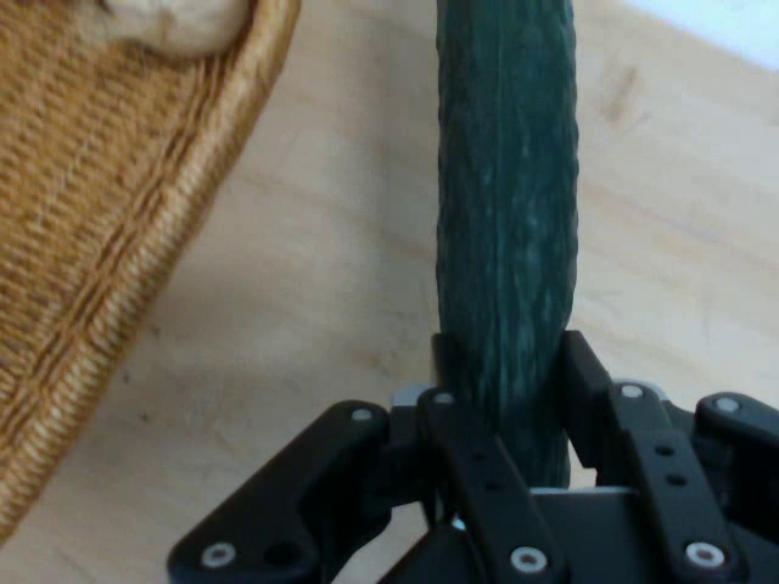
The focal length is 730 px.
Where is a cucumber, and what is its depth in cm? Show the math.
Position in the image: (505, 219)
Opposite edges: (437, 242), (577, 242)
Apparent size = 577 - 437 = 140 px
Physical size ≈ 3.5 cm
Distance from the camera = focal length * physical size / apparent size = 730 * 3.5 / 140 = 18.2 cm
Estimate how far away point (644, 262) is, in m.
0.27
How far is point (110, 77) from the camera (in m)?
0.27
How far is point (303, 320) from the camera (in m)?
0.27
